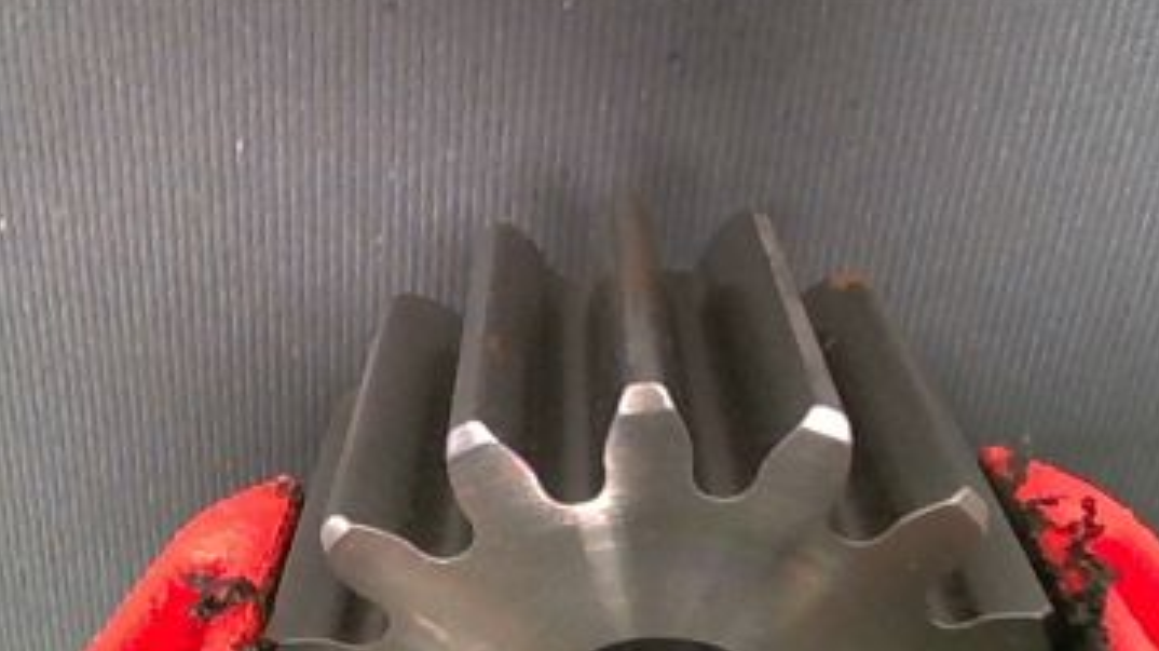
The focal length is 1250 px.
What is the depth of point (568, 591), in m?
0.072
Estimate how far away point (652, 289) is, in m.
0.078
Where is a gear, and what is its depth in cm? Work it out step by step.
Pixel: (681, 610)
Edge pixels: (283, 586), (1037, 586)
Span in pixels = 1037 − 283 = 754 px
Physical span ≈ 4.6 cm
Depth = focal length × physical span / span in pixels = 1250 × 4.6 / 754 = 7.6 cm
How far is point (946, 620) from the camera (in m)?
0.073
